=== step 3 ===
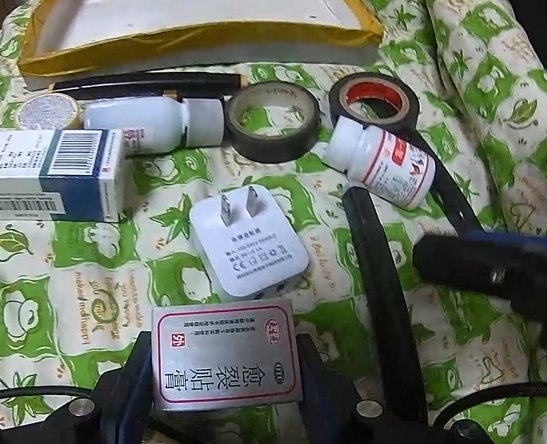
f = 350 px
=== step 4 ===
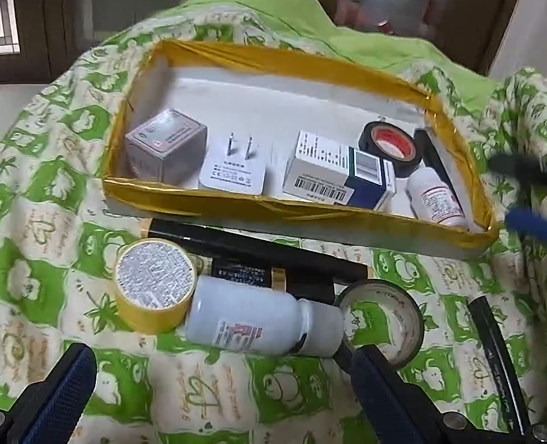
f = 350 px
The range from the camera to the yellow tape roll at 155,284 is 150 mm.
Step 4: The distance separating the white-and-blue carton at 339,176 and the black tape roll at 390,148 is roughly 124 mm.
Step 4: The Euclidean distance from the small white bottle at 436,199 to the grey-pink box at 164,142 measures 201 mm.
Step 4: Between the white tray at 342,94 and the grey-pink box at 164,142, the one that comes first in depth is the grey-pink box.
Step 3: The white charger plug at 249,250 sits 146 mm from the camera.
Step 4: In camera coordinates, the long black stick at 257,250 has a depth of 203 mm.
